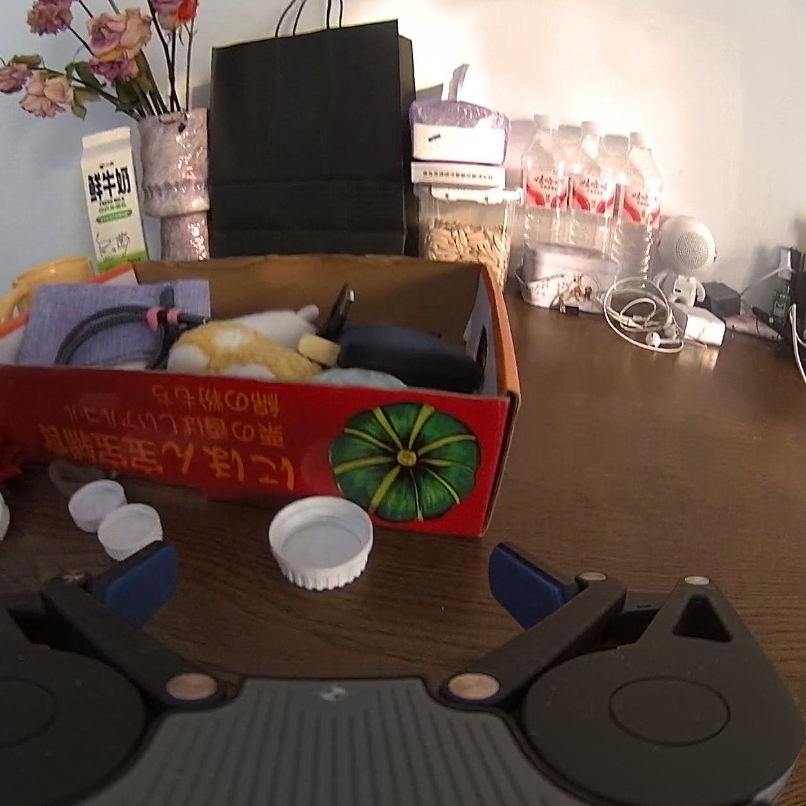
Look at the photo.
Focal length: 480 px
Turning the photo upside down by spinning it 180 degrees, on which side would the yellow plush toy @ (231, 348) appear, right or left?
Answer: Right
Imagine looking back at the camera from the far side of the scene. Would the seed jar @ (463, 239) be on your right or left compared to the yellow plush toy @ (231, 348)?
Answer: Left
If detections are sorted by top-left-origin y in descending order, which comes first, the yellow plush toy @ (231, 348) or the large white cap @ (321, 542)?
Answer: The large white cap
Which border of the frame, right or left, lies furthest from the red cardboard box @ (231, 445)?
Answer: Right
To drag the red cardboard box @ (231, 445) toward the centre of the photo, which way should it be pulled, left or right?
Answer: Right
Panning a tight window horizontally from the large white cap @ (321, 542) toward the seed jar @ (463, 239): is that a pan to the left or right?
Answer: Right
